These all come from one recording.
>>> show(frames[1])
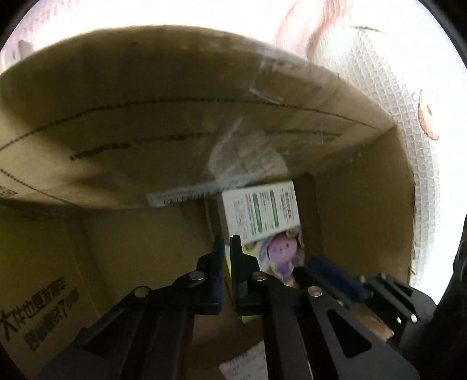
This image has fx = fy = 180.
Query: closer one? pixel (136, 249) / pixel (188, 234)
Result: pixel (136, 249)
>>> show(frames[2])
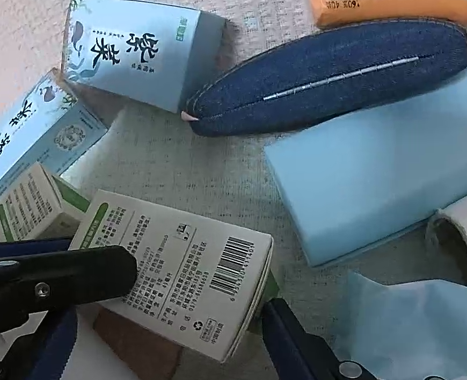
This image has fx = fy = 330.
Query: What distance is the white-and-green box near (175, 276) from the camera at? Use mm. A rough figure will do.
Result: 108mm
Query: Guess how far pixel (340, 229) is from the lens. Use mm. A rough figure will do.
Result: 124mm
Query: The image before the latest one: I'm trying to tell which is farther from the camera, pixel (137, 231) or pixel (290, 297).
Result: pixel (137, 231)
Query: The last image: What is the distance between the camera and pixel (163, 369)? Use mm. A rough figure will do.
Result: 139mm
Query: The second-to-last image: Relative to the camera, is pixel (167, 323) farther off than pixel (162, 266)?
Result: nope
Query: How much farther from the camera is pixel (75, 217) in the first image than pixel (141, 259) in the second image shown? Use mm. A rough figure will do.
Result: 29mm
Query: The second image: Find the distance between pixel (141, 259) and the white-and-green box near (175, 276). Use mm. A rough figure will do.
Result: 16mm
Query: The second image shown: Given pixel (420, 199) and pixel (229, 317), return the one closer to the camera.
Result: pixel (229, 317)
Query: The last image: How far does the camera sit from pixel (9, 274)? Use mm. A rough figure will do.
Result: 73mm
